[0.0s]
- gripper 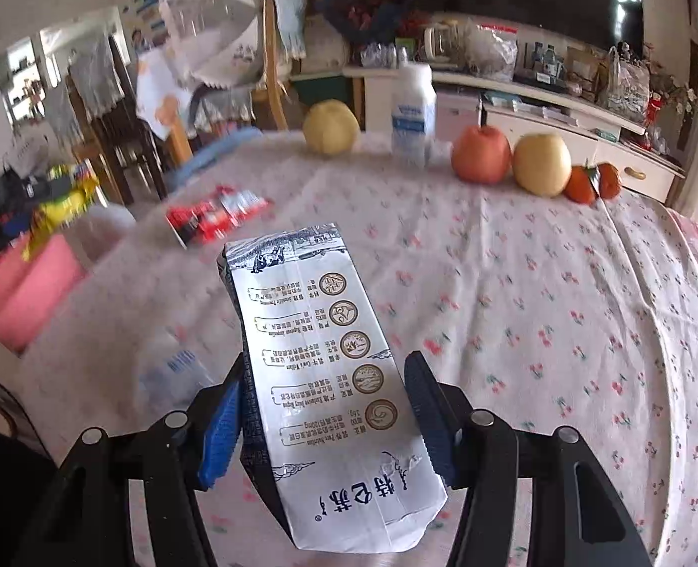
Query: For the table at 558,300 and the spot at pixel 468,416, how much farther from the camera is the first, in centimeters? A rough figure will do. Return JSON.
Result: {"answer_cm": 14}
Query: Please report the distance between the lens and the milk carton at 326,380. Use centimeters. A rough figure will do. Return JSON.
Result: {"answer_cm": 10}
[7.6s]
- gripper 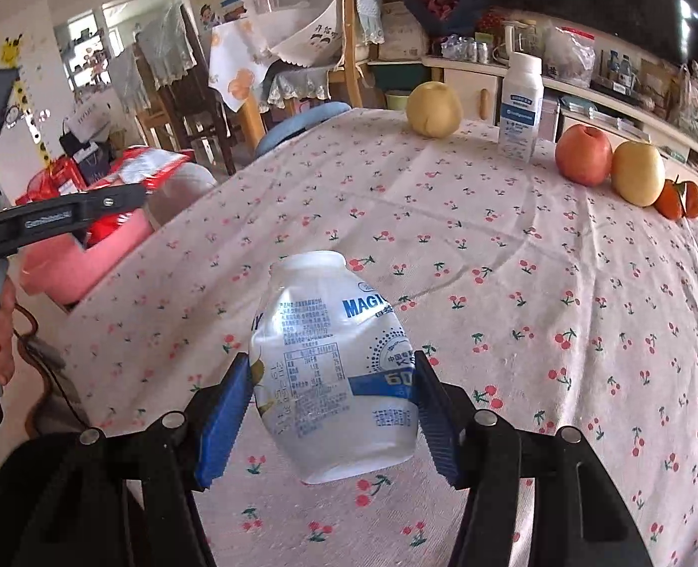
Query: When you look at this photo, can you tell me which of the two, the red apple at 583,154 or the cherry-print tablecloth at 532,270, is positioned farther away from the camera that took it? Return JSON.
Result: {"answer": "red apple"}
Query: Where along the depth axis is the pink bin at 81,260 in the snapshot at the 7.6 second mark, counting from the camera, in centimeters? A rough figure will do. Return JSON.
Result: {"answer_cm": 24}
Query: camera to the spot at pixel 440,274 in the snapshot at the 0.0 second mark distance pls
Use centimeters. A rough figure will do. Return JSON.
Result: {"answer_cm": 24}
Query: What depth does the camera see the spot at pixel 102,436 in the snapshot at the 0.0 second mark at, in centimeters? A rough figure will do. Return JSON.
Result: {"answer_cm": 5}
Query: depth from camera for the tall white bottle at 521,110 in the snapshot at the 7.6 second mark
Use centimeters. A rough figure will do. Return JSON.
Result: {"answer_cm": 27}
